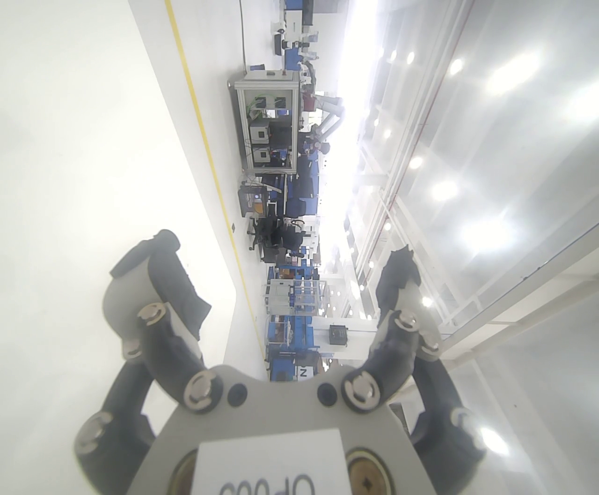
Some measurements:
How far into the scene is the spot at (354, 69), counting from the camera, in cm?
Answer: 521.5
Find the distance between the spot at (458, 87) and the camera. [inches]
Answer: 149.1
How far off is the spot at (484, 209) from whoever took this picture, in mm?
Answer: 3595
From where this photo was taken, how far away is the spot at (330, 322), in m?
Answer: 6.702
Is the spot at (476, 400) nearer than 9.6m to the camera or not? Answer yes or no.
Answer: Yes
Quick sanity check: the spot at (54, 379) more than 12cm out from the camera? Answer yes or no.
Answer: Yes
